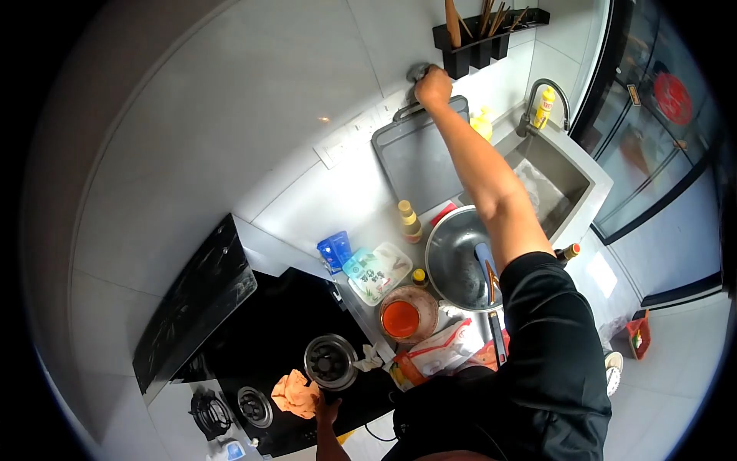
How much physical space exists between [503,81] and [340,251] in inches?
35.73

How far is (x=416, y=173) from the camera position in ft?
2.185

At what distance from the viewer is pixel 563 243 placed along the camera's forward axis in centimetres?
129.0

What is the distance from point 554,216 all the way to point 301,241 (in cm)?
110.0

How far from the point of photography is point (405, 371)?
0.657 meters

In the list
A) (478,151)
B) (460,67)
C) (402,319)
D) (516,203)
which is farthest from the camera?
(402,319)

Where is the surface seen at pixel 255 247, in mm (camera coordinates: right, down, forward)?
(-292, 20, 499)

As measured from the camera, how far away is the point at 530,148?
2.979 ft

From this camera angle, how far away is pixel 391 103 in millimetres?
493

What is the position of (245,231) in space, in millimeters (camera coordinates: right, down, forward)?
(-310, -17, 484)

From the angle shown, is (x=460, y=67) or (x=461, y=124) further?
(x=460, y=67)

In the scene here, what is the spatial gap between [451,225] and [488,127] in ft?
1.204

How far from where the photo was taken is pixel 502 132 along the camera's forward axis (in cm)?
85.6

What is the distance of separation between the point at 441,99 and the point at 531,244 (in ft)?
1.103

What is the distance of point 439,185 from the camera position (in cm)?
78.0

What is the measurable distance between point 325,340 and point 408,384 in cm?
33.6

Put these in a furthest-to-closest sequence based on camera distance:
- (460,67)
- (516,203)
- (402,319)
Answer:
(402,319), (460,67), (516,203)

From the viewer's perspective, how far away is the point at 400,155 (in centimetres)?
60.3

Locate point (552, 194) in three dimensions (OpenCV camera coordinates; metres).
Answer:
(0.834, -0.214, 0.898)

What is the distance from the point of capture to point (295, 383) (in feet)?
2.457

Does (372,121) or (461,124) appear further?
(372,121)

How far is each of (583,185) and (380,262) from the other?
0.971m
